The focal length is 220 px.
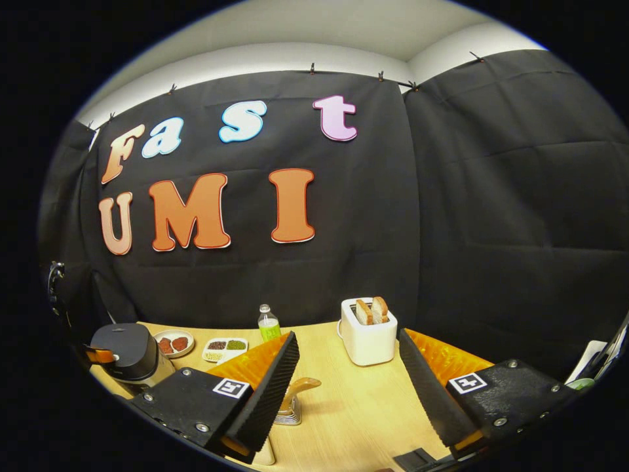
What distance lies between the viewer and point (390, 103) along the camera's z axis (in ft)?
2.662

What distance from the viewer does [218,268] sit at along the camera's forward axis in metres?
0.739

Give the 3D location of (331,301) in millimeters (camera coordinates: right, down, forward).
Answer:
(65, 300, 800)

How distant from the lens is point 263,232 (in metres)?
0.756

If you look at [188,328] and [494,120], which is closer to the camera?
[494,120]

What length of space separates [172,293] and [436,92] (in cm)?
159.0

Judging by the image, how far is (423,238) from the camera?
82.2cm

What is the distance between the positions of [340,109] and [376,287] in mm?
897

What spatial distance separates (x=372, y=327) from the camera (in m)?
0.428

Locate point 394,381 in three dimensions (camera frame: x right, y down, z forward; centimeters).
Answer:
(17.7, 40.1, 36.2)

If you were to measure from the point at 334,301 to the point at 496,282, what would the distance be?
0.628m

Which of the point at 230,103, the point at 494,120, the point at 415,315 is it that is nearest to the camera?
the point at 494,120

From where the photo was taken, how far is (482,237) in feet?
1.824

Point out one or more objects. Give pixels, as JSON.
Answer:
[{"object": "tabletop", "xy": [356, 412]}]

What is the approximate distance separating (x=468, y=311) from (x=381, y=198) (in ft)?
2.060

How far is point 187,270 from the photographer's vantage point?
72.1 centimetres

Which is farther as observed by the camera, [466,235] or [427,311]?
[427,311]

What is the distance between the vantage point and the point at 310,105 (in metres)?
0.741
